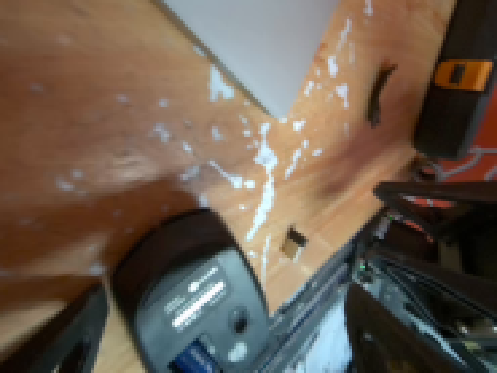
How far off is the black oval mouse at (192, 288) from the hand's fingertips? about 0.5in
